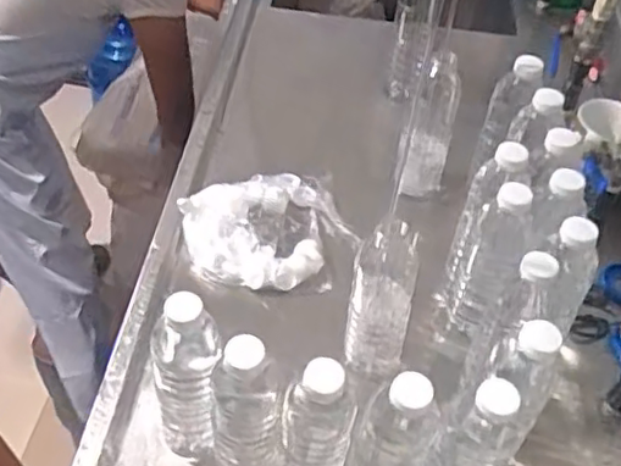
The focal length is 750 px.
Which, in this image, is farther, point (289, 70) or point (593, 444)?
point (289, 70)

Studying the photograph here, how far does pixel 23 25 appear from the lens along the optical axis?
107.5cm

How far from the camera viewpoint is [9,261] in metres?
1.21

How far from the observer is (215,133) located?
3.345 ft

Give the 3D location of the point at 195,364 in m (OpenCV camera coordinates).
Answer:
(-0.091, 0.104, 0.586)

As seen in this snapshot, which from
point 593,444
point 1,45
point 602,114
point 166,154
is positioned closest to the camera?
point 593,444

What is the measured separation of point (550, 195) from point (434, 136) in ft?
0.80

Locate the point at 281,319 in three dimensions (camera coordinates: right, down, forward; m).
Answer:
(-0.034, 0.101, 0.872)

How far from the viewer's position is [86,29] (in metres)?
1.12

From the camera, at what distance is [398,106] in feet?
3.51

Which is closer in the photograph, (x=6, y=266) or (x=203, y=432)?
(x=203, y=432)

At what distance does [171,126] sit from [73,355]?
46.7 cm

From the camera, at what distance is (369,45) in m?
1.14

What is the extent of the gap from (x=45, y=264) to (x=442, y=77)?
28.95 inches

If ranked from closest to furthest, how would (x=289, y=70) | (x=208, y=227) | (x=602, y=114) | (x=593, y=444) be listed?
1. (x=593, y=444)
2. (x=208, y=227)
3. (x=602, y=114)
4. (x=289, y=70)

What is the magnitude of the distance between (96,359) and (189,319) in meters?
0.81

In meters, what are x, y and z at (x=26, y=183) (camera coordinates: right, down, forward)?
(-0.452, -0.079, 1.165)

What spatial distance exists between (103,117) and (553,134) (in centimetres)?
135.5

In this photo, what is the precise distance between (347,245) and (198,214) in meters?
0.18

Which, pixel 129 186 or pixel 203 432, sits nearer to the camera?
pixel 203 432

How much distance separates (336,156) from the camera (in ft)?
3.61

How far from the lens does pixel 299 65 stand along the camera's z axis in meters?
1.19

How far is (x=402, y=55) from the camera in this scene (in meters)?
1.08
